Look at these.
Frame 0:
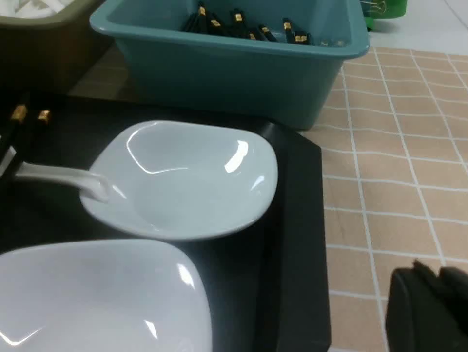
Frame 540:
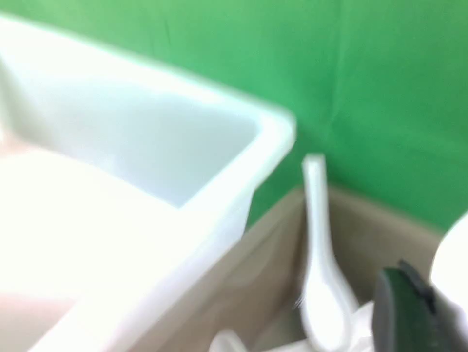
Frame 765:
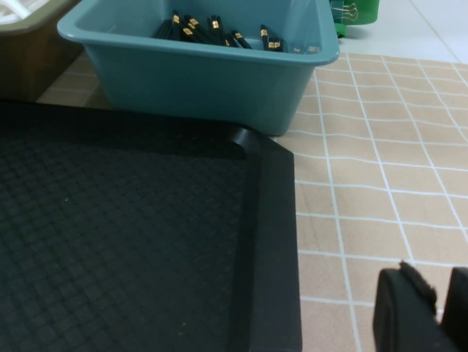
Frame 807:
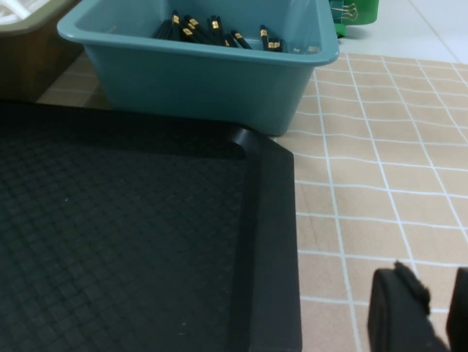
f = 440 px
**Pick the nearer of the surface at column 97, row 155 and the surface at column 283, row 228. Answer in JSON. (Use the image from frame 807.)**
{"estimate": "surface at column 283, row 228"}

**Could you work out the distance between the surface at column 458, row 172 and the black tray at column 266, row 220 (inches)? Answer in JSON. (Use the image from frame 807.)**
{"estimate_in": 9.1}

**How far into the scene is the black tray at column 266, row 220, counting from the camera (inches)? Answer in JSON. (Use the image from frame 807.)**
{"estimate_in": 11.8}

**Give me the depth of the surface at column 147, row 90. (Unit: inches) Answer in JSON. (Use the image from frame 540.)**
{"estimate_in": 16.5}

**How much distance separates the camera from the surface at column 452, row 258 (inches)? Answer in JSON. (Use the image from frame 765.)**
{"estimate_in": 13.0}

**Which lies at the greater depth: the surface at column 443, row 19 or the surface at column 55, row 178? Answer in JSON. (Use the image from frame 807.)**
{"estimate": "surface at column 443, row 19"}

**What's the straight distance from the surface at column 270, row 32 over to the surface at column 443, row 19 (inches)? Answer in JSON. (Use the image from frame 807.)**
{"estimate_in": 15.1}

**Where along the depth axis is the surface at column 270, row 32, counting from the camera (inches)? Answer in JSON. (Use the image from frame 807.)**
{"estimate_in": 24.7}

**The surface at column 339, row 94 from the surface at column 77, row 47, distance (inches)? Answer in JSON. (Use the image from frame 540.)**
{"estimate_in": 10.4}

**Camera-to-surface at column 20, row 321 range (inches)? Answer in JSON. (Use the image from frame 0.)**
{"estimate_in": 9.7}

